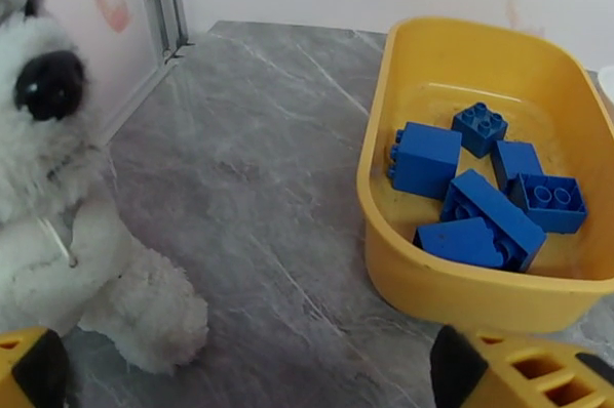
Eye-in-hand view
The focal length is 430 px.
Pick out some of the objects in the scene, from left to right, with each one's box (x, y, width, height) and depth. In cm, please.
- blue toy brick: [387, 122, 74, 78], 23.8 cm
- blue toy brick: [414, 217, 90, 52], 18.6 cm
- blue toy brick: [440, 170, 106, 101], 21.0 cm
- blue toy brick: [451, 103, 57, 55], 26.7 cm
- blue toy brick: [491, 140, 52, 55], 24.7 cm
- blue toy brick: [510, 174, 77, 60], 21.0 cm

